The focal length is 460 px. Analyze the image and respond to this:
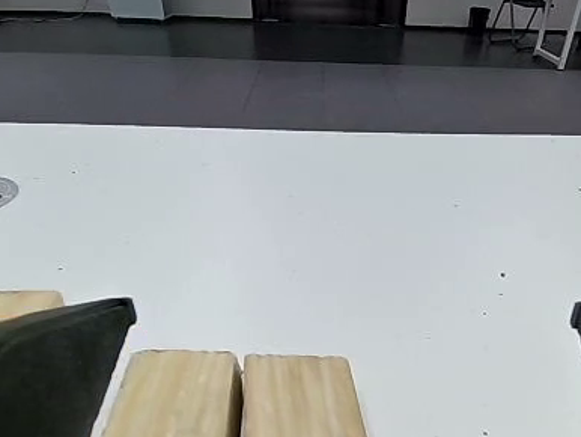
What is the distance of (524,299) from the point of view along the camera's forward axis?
0.726 feet

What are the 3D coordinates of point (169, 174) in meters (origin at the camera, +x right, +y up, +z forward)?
(-0.087, 0.031, 0.359)

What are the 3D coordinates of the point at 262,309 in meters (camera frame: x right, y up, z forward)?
(-0.014, -0.045, 0.224)

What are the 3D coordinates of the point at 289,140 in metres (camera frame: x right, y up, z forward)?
(0.001, 0.066, 0.412)

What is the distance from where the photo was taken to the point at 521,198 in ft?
1.044

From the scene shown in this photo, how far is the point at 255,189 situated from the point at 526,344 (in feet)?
0.685

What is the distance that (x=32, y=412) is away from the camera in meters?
0.071

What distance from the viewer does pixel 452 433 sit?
6.10 inches

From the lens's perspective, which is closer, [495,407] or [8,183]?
[495,407]

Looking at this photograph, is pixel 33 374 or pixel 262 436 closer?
pixel 33 374

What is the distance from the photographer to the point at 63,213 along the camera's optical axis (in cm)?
31.1

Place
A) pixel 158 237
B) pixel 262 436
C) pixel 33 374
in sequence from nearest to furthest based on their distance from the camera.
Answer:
pixel 33 374
pixel 262 436
pixel 158 237

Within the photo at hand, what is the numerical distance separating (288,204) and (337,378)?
0.177 meters

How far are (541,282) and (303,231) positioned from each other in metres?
0.142

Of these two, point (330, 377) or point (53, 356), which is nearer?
point (53, 356)

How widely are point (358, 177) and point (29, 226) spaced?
0.215m

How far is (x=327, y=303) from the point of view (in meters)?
0.226

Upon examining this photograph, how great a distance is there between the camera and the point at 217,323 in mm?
217

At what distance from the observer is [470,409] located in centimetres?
16.4

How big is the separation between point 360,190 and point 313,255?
8.8cm

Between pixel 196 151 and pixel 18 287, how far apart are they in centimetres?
17.9

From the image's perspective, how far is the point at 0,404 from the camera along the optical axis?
6.5cm

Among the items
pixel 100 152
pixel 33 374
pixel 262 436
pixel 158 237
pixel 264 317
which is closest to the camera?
pixel 33 374
